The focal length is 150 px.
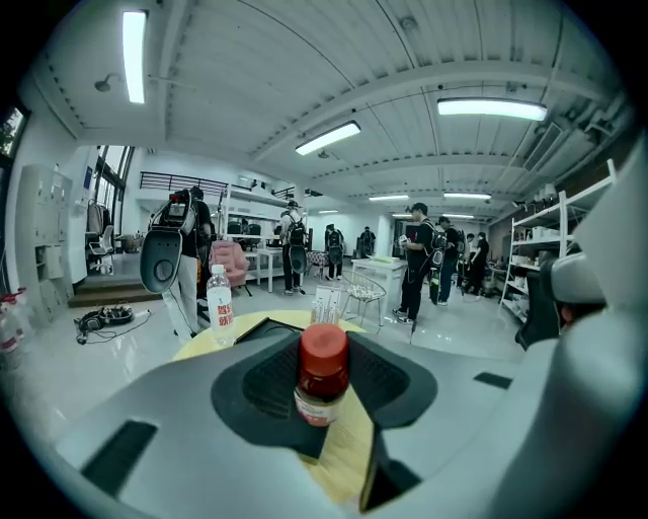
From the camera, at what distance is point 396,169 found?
2823 mm

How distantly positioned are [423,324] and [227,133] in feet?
14.692

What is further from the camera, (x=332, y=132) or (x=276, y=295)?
(x=276, y=295)

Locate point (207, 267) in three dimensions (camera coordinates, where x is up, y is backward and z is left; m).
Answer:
(-0.089, -1.546, 1.365)

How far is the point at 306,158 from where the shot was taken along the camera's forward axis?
3076 mm

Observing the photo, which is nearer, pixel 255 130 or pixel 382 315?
pixel 382 315

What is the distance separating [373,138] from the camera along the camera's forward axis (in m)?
2.151

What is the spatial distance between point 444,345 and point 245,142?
14.871ft

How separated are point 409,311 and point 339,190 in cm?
406.7

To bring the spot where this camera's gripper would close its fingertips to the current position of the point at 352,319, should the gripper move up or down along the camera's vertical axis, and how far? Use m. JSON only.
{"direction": "down", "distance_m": 0.749}

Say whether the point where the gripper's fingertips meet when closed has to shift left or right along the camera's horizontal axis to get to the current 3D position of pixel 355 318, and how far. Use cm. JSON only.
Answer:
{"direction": "right", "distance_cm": 43.1}

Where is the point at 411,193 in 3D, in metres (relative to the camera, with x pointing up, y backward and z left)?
(2.073, -4.172, -2.748)

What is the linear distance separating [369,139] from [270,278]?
2.994 meters

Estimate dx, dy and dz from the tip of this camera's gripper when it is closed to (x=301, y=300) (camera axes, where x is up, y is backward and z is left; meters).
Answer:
(-0.624, -2.348, 0.373)

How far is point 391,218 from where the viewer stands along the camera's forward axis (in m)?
4.534

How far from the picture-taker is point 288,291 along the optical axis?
102.91 inches

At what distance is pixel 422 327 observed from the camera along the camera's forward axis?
1787mm

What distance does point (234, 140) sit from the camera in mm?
2257

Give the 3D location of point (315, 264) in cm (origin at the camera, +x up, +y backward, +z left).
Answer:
(-12.2, -405.4, 21.3)

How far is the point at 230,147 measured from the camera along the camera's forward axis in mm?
2476

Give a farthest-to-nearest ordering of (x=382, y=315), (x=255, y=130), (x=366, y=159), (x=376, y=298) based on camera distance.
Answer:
(x=366, y=159)
(x=255, y=130)
(x=382, y=315)
(x=376, y=298)

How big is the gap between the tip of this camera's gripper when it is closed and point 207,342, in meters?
0.449

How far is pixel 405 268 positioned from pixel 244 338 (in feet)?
7.755

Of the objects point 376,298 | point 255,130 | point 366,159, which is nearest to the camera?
point 376,298

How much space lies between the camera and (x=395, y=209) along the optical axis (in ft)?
14.622

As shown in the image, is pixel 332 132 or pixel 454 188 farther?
pixel 454 188

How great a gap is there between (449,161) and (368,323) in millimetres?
3215
